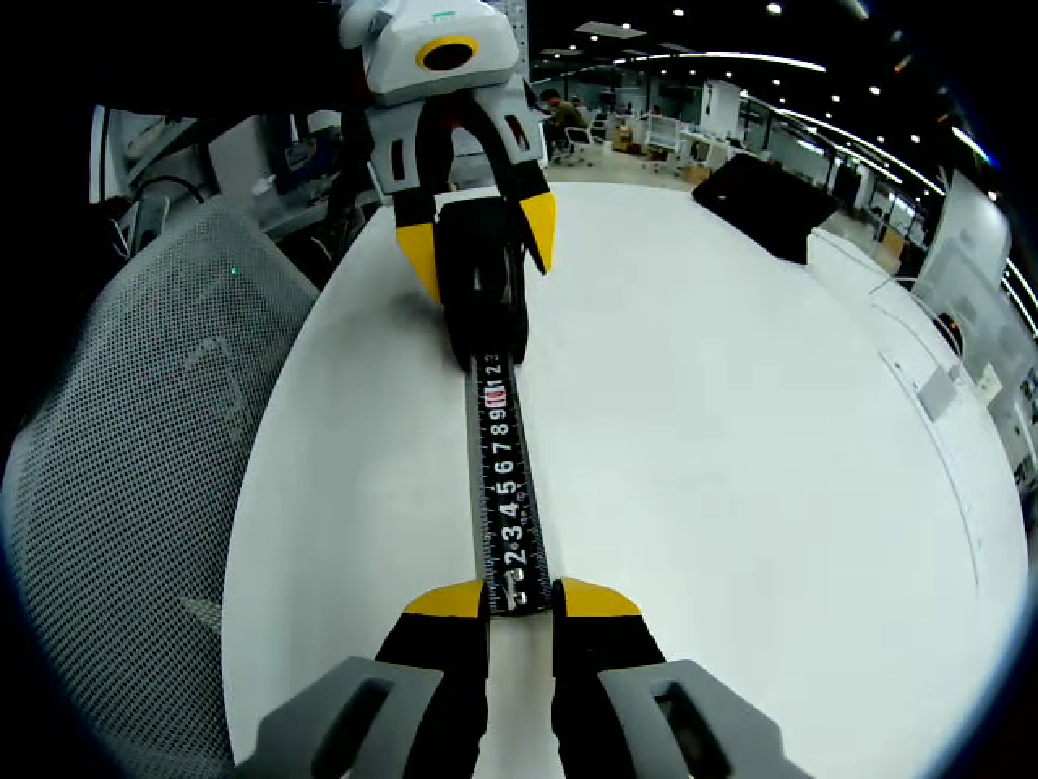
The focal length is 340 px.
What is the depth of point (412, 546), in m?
0.13
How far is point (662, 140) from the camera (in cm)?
272.7
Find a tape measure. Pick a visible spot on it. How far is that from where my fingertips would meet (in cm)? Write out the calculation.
Where the fingertips would meet: at (533, 568), depth ~ 12.5 cm
Tape measure: at (516, 576), depth ~ 11.7 cm
Ahead = object depth - fingertip depth = 11.7 - 12.5 = -0.8 cm
Right of the fingertips ~ -0.6 cm
Down from the fingertips ~ -0.1 cm
Distance = sqrt(ahead**2 + right**2 + down**2) = sqrt((-0.8)**2 + (-0.6)**2 + (-0.1)**2) = 1.0 cm
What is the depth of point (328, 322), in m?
0.25
